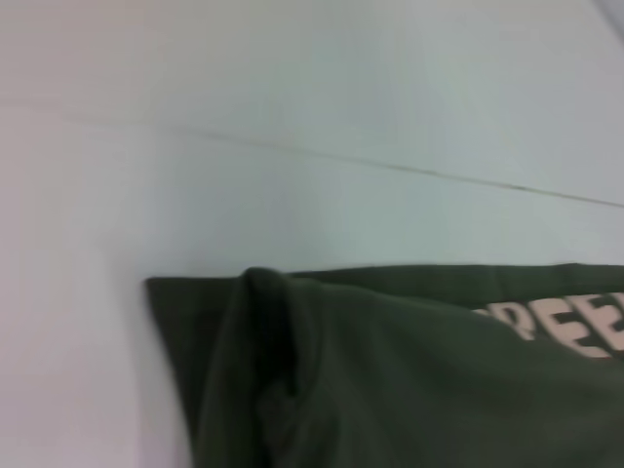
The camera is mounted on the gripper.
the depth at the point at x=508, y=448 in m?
0.316 meters
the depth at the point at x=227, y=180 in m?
0.336 meters
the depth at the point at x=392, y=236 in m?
0.386 meters
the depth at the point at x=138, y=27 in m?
0.365 meters
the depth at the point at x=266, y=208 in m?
0.341 meters
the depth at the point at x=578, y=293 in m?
0.439 meters
